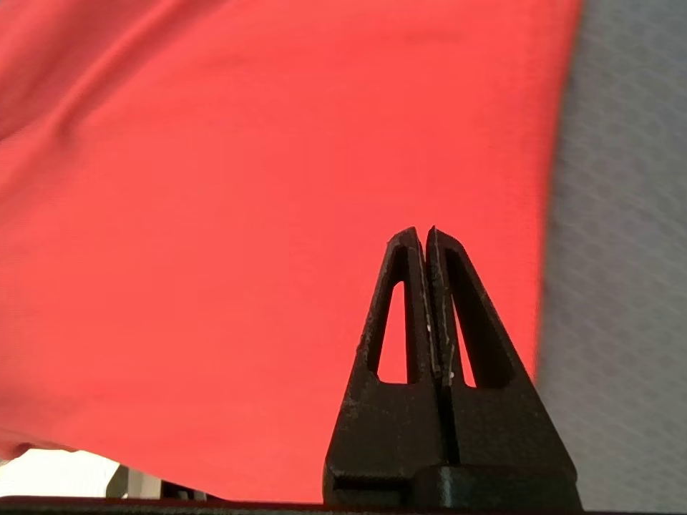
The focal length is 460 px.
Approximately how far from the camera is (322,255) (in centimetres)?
22.6

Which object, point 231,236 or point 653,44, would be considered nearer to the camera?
point 653,44

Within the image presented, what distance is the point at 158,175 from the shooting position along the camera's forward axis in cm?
25.0

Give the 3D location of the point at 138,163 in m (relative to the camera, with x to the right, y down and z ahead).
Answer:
(-0.108, -0.050, 0.253)

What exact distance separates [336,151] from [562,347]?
0.131m

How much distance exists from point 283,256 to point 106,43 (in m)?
0.136

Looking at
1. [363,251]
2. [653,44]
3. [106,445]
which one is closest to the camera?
[653,44]

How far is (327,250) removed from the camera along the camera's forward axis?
225mm

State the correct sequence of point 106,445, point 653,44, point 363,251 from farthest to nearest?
point 106,445 → point 363,251 → point 653,44

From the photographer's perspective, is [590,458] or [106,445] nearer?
[590,458]

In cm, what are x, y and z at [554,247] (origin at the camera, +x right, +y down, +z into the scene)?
(8.6, -0.4, 17.9)

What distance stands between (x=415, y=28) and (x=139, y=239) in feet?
0.602

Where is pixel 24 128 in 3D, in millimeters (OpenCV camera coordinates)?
(-175, -71, 267)

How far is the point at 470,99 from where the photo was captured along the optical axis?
18.1cm

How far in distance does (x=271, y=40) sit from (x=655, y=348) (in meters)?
0.204

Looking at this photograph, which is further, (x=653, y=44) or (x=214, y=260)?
(x=214, y=260)

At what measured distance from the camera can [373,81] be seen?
0.639 feet

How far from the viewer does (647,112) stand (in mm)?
159

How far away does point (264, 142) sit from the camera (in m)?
0.224

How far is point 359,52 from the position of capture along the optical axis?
19.2 centimetres

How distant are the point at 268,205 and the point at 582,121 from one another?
0.145m

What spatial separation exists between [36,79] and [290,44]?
14.9cm

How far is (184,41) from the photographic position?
222 millimetres
